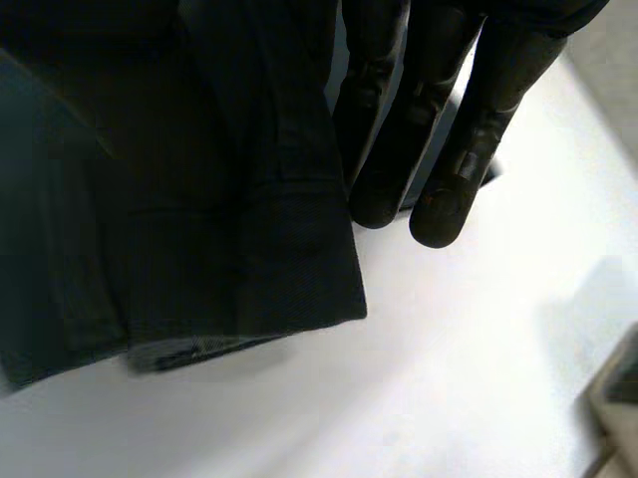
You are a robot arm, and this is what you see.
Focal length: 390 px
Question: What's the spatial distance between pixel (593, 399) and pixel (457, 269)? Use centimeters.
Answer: 13.5cm

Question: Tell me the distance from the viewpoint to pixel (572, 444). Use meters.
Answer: 0.250m

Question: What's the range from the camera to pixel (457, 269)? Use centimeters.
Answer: 25.9cm

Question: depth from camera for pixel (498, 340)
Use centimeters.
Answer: 25.3cm

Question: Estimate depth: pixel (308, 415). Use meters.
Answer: 0.170m

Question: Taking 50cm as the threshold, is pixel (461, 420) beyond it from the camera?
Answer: No

